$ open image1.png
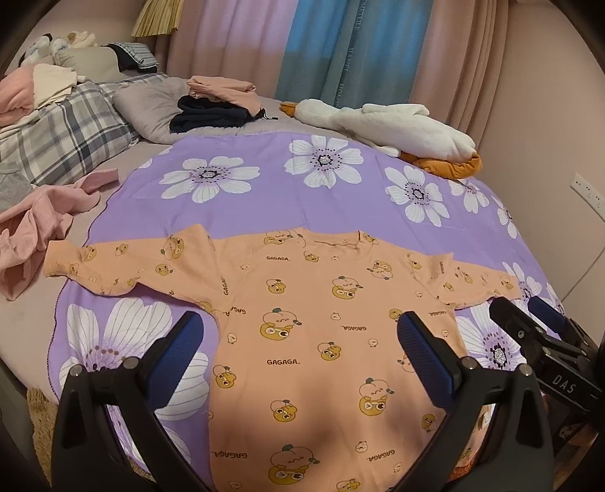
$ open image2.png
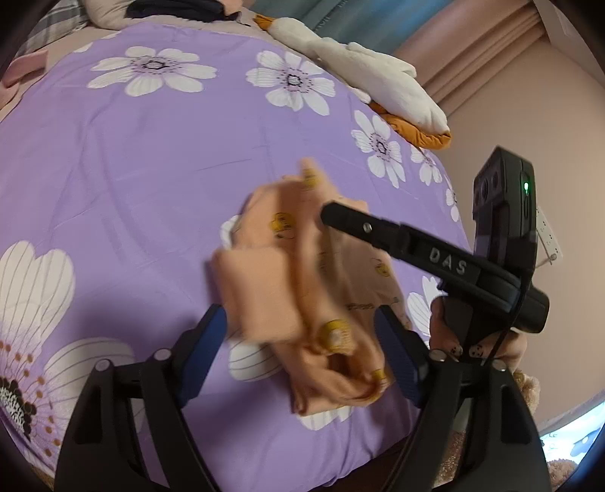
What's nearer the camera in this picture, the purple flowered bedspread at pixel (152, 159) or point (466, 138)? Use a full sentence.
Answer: Of the purple flowered bedspread at pixel (152, 159) and point (466, 138), the shallower in depth is the purple flowered bedspread at pixel (152, 159).
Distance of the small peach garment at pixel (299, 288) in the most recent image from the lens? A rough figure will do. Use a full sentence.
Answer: The distance between the lens and the small peach garment at pixel (299, 288) in the most recent image is 16 cm.
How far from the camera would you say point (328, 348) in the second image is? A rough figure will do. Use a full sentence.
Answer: Seen from the camera, point (328, 348) in the second image lies at a depth of 14 cm.
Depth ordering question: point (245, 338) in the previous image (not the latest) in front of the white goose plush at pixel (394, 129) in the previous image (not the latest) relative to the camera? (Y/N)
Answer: Y
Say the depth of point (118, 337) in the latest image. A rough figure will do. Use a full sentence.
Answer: Point (118, 337) in the latest image sits 11 cm from the camera.
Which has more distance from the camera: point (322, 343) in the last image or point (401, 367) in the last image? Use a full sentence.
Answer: Ranking point (401, 367) in the last image and point (322, 343) in the last image by depth, the farther comes out as point (322, 343) in the last image.
